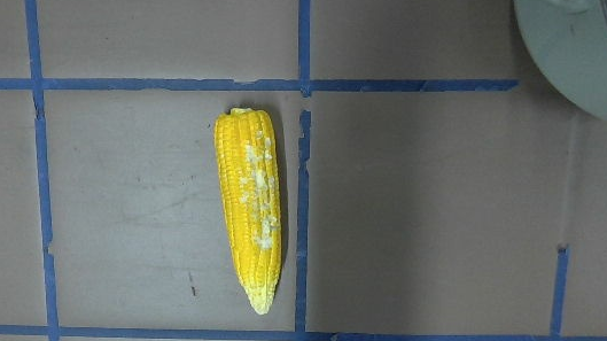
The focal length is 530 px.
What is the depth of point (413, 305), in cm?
50.3
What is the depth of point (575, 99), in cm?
41.3
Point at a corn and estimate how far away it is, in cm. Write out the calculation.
Position in the image: (243, 132)
Edge pixels: (241, 109), (259, 313)
Apparent size = √((259 - 241)² + (313 - 109)²) = 205 px
Real size ≈ 18.8 cm
Distance = focal length · real size / apparent size = 530 · 18.8 / 205 = 48.6 cm
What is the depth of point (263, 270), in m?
0.469
